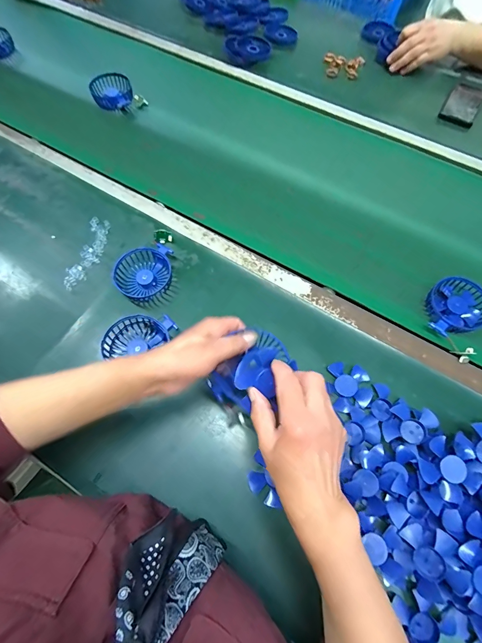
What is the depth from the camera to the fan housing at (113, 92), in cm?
70.0
